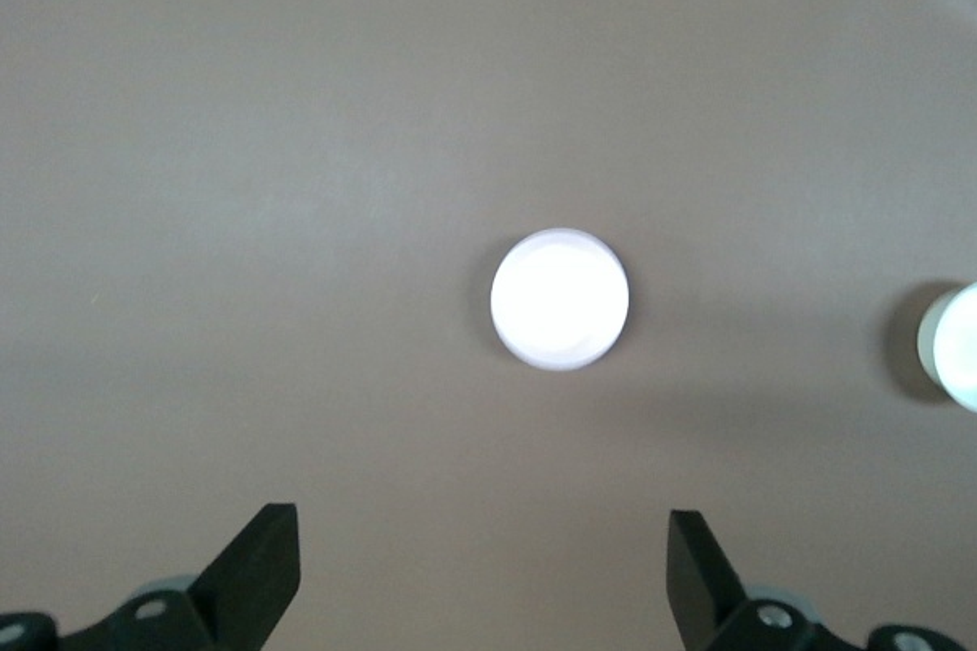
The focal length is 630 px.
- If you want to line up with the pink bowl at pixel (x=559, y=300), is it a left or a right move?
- right
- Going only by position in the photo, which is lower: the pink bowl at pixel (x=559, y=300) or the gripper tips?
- the gripper tips
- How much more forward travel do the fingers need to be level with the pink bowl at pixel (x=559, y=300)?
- 42.0 centimeters
